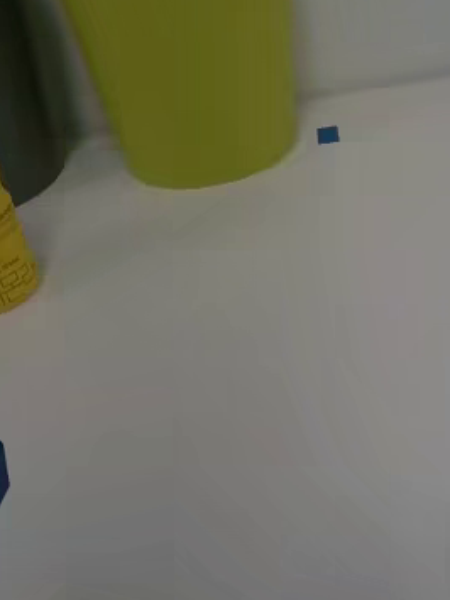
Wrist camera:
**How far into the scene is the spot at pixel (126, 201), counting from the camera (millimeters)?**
Approximately 551 mm.

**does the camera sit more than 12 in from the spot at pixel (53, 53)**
yes

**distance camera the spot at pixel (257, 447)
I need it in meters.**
0.311 m.

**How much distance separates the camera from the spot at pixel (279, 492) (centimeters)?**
28.8 cm from the camera.

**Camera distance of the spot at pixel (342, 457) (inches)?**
11.7 in or so.

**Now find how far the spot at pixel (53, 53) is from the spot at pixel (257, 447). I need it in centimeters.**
Approximately 49.9 cm.

